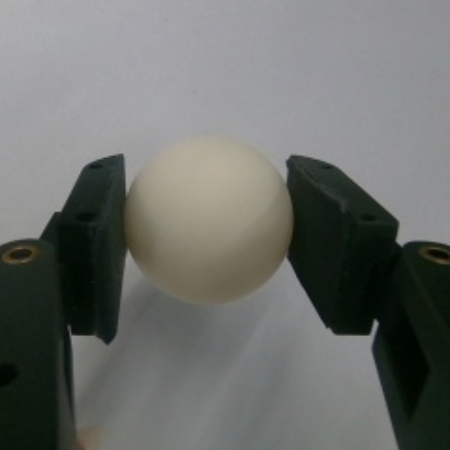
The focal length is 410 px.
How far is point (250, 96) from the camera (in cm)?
18.3
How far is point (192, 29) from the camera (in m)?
0.197
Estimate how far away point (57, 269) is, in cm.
7.4
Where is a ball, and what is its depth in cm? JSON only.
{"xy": [209, 218], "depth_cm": 8.7}
